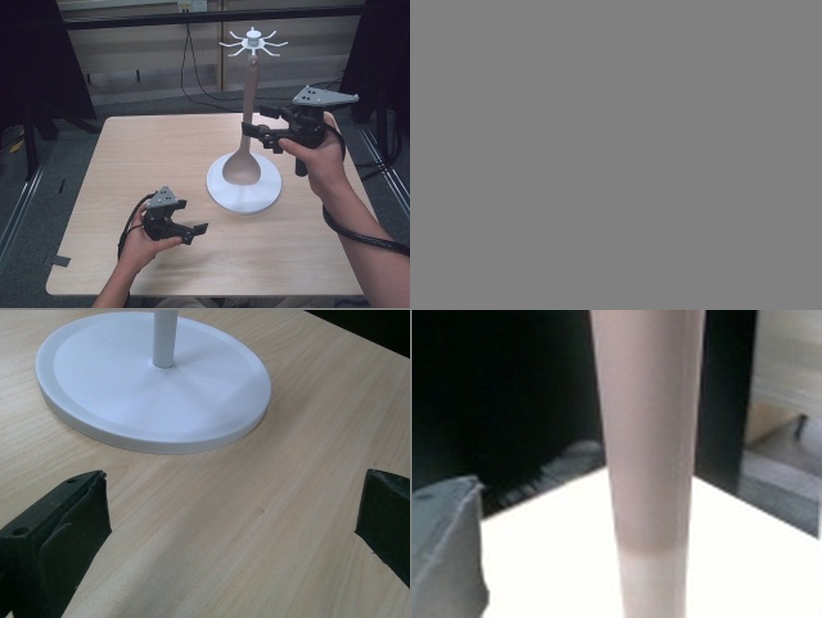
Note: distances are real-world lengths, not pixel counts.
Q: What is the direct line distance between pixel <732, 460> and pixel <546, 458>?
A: Close to 0.54 m.
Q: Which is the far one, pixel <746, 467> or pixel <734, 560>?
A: Pixel <746, 467> is further away.
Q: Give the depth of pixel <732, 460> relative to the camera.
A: It's 1.61 m away.
